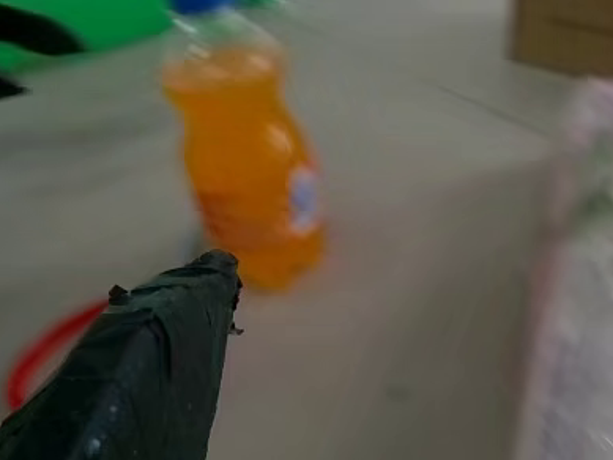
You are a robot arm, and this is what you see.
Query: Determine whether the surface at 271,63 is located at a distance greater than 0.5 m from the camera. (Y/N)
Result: N.
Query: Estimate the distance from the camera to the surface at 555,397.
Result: From the viewpoint of this photo, the surface at 555,397 is 0.174 m away.
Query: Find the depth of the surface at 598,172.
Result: The surface at 598,172 has a depth from the camera of 0.247 m.
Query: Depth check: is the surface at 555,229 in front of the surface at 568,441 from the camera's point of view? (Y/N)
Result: N.
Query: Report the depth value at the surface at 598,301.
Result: Along the camera's viewing axis, the surface at 598,301 is 0.192 m out.
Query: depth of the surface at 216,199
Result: Along the camera's viewing axis, the surface at 216,199 is 0.290 m out.
